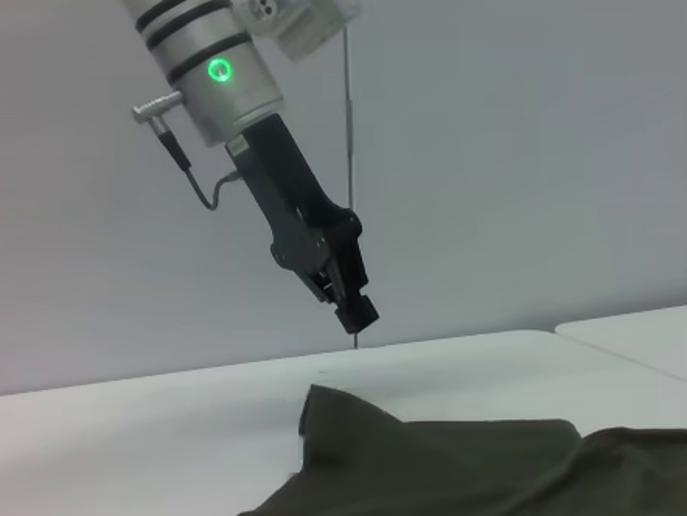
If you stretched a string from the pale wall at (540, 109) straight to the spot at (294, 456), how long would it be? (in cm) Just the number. 46
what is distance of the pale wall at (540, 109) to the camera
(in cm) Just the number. 92
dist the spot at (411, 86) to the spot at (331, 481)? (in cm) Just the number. 43
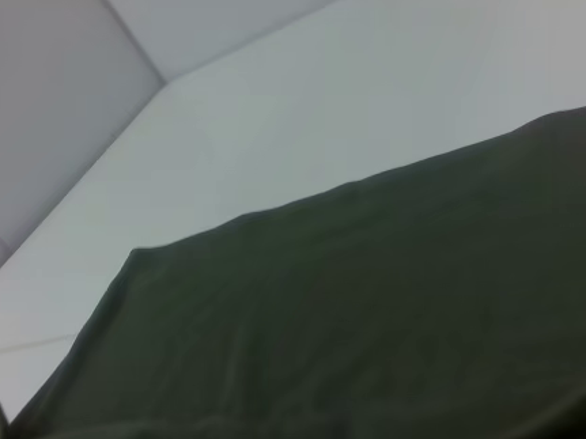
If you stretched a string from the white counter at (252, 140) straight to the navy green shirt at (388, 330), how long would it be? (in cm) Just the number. 42
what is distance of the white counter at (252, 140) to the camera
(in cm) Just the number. 83
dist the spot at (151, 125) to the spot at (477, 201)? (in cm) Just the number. 72
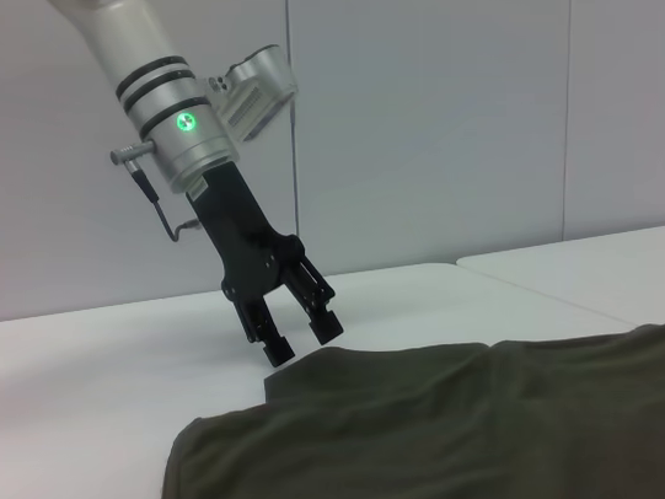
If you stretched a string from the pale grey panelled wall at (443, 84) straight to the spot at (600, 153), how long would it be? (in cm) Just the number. 28
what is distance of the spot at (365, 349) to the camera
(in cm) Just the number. 64
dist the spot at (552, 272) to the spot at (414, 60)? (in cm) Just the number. 30
